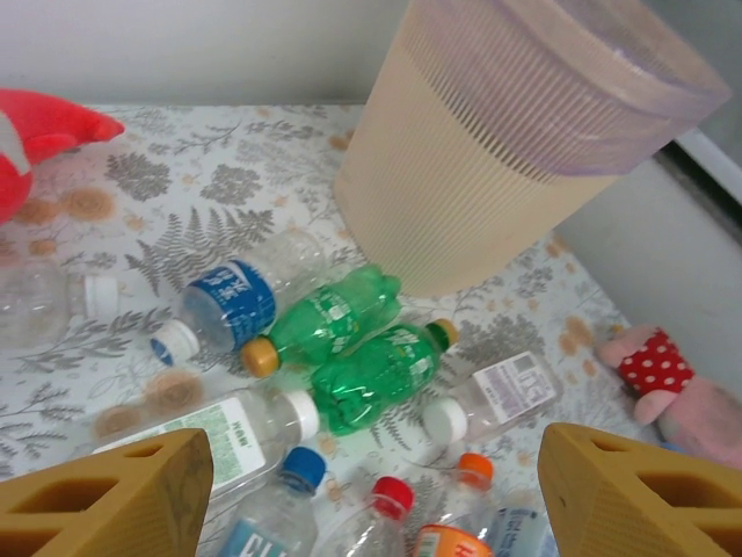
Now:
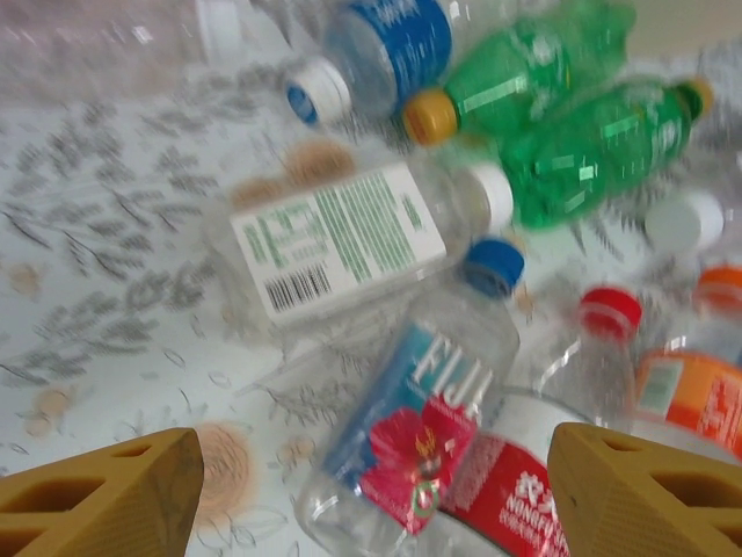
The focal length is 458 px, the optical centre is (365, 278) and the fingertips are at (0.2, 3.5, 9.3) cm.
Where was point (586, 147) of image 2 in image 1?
[365, 376]
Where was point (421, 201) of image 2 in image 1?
[248, 424]
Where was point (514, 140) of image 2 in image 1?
[321, 370]
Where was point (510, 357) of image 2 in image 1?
[309, 547]
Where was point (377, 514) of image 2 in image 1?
out of view
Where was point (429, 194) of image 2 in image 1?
[254, 418]
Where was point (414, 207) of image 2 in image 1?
[242, 429]
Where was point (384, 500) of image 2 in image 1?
out of view
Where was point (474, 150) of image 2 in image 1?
[295, 374]
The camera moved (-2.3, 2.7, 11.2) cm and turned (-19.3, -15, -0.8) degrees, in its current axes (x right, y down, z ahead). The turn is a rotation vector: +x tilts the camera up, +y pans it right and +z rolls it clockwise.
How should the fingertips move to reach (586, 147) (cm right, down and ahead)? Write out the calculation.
Same point in image 1: (365, 376)
Lens distortion: small
With the camera's turn undone = (365, 376) rotated by (19.3, 15, 0.8) degrees = (488, 221)
Shift in x = 488 - 586 = -98 px
Pixels from centre = 488 - 365 = 123 px
Depth = (focal length · move right - pixels from centre · move ahead) / shift = (458 · (-2.3) - 123 · 11.2) / (-98) = (-1053.4 - 1377.6) / (-98) = -2431 / (-98) = 24.8 cm
Right of the camera = (x - centre x) · depth / focal length = (586 - 365) · 24.8 / 458 = 12.0 cm
Down from the camera = (y - centre y) · depth / focal length = (147 - 278) · 24.8 / 458 = -7.1 cm
From the fingertips = (right, down, depth) - fingertips = (12.0, -7.1, 24.8) - (0.2, 3.5, 9.3) = (11.8, -10.6, 15.5) cm
Between the fingers? no
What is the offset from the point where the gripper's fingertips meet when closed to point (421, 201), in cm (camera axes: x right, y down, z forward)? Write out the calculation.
Same point in image 1: (248, 424)
Lens distortion: small
With the camera's turn undone = (248, 424) rotated by (19.3, 15, 0.8) degrees = (373, 262)
Shift in y = 262 - 201 = 61 px
Pixels from centre = 262 - 278 = -16 px
Depth = (focal length · move down - pixels from centre · move ahead) / shift = (458 · 2.7 - (-16) · 11.2) / 61 = (1236.6 - (-179.2)) / 61 = 1415.8 / 61 = 23.2 cm
Right of the camera = (x - centre x) · depth / focal length = (421 - 365) · 23.2 / 458 = 2.8 cm
Down from the camera = (y - centre y) · depth / focal length = (201 - 278) · 23.2 / 458 = -3.9 cm
From the fingertips = (right, down, depth) - fingertips = (2.8, -3.9, 23.2) - (0.2, 3.5, 9.3) = (2.6, -7.4, 13.9) cm
Between the fingers? no
